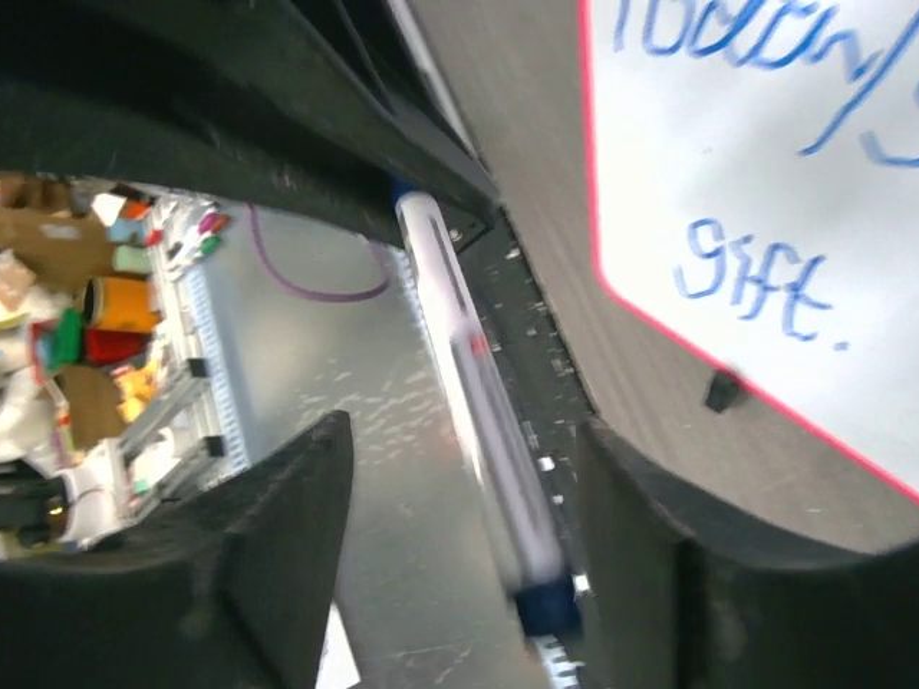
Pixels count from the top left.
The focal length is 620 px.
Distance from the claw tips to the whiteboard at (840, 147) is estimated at 0.204 m.
